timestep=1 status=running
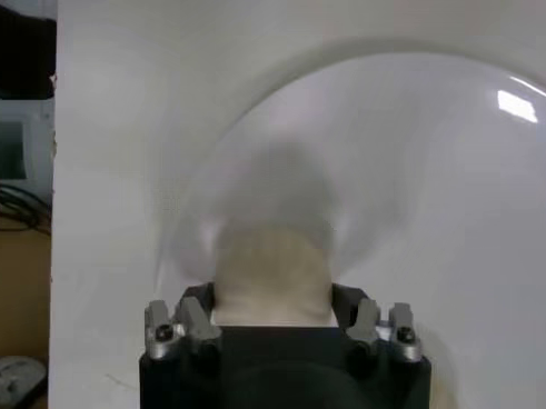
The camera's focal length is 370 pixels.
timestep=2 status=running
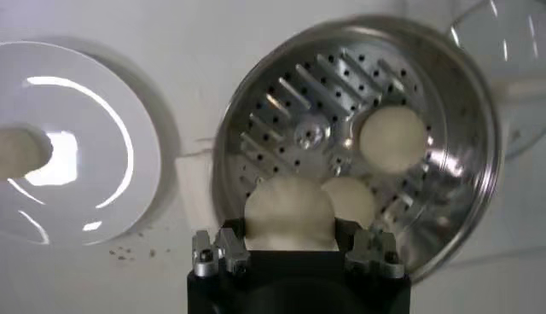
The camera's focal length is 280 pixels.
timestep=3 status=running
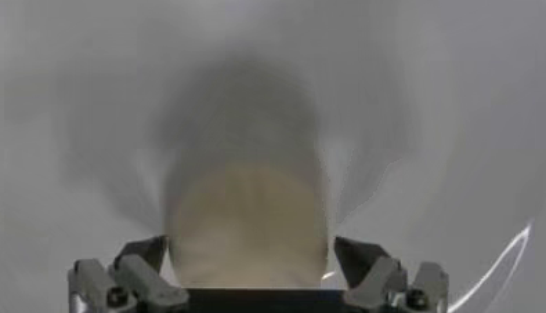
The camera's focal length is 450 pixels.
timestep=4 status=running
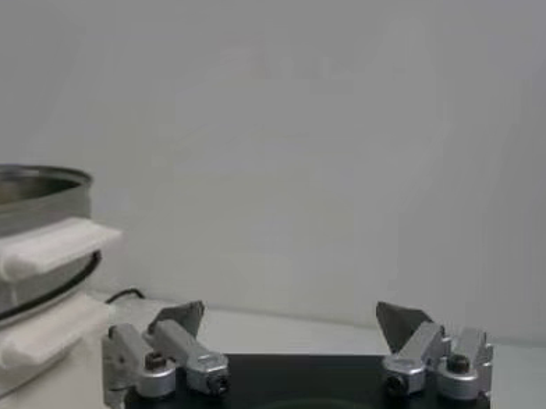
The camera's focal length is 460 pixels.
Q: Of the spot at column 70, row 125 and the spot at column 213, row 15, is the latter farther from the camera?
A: Nope
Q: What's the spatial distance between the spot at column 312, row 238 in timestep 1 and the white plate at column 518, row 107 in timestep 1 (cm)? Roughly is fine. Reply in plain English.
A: Roughly 15 centimetres.
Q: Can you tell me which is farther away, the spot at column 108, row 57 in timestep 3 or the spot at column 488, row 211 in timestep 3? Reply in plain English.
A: The spot at column 488, row 211 in timestep 3 sits farther back.
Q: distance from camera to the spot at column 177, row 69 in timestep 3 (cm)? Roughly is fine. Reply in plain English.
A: Roughly 23 centimetres from the viewpoint.
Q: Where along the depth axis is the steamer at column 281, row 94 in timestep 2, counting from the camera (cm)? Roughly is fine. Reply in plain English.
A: Somewhere near 32 centimetres.
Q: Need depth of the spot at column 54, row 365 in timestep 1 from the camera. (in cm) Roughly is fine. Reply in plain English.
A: That's 24 centimetres.
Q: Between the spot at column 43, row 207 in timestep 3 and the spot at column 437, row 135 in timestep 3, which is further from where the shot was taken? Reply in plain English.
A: The spot at column 437, row 135 in timestep 3 is further.
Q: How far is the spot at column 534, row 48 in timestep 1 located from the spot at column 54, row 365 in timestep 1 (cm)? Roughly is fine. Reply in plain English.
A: Roughly 40 centimetres in a straight line.
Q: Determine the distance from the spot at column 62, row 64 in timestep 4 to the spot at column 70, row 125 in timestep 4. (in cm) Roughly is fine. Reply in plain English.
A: The distance is about 9 centimetres.
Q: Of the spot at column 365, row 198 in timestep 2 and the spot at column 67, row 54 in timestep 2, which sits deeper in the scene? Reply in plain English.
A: It's the spot at column 67, row 54 in timestep 2.
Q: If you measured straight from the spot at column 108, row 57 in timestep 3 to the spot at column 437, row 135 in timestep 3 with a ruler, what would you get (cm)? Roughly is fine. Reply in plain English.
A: It's about 18 centimetres.
